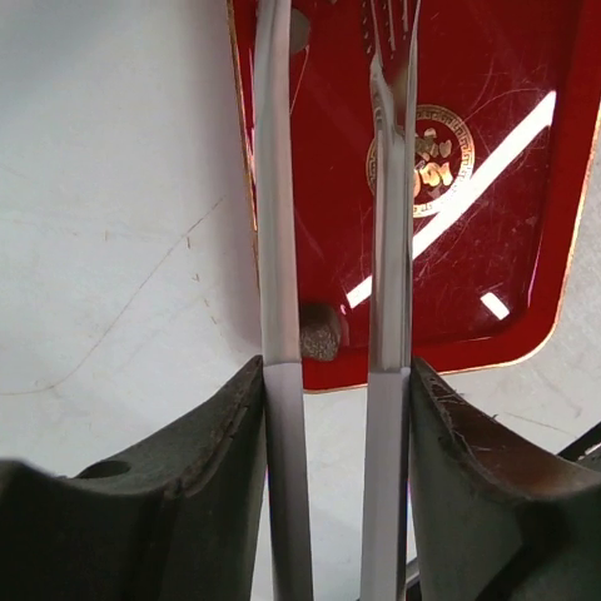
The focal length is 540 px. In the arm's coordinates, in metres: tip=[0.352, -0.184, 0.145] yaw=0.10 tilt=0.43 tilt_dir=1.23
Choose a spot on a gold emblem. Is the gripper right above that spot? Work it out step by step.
Gold emblem: at (443, 162)
Going straight down, the gripper lands at: (338, 365)
Offset right in the picture ≈ 0.079 m
Offset up in the picture ≈ 0.020 m
Picture right, in the arm's axes = (cos(yaw), sin(yaw)) = (cos(0.10), sin(0.10)) = (0.995, 0.100)
Picture up, in the arm's axes = (-sin(yaw), cos(yaw)) = (-0.100, 0.995)
Move = offset right × picture right + offset up × picture up = 0.079 × (0.995, 0.100) + 0.020 × (-0.100, 0.995) = (0.077, 0.028) m
Goal = tip + move = (0.352, -0.184) + (0.077, 0.028) = (0.429, -0.156) m
Distance to move = √(0.077² + 0.028²) = 0.082 m
Lined up (within 0.02 m)? 0.082 ≥ 0.02, so no
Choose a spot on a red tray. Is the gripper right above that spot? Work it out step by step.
Red tray: at (513, 63)
Going straight down, the gripper lands at: (338, 365)
Offset right in the picture ≈ 0.109 m
Offset up in the picture ≈ 0.065 m
Picture right, in the arm's axes = (cos(yaw), sin(yaw)) = (cos(0.10), sin(0.10)) = (0.995, 0.100)
Picture up, in the arm's axes = (-sin(yaw), cos(yaw)) = (-0.100, 0.995)
Move = offset right × picture right + offset up × picture up = 0.109 × (0.995, 0.100) + 0.065 × (-0.100, 0.995) = (0.102, 0.076) m
Goal = tip + move = (0.352, -0.184) + (0.102, 0.076) = (0.454, -0.108) m
Distance to move = √(0.102² + 0.076²) = 0.127 m
Lined up (within 0.02 m)? 0.127 ≥ 0.02, so no
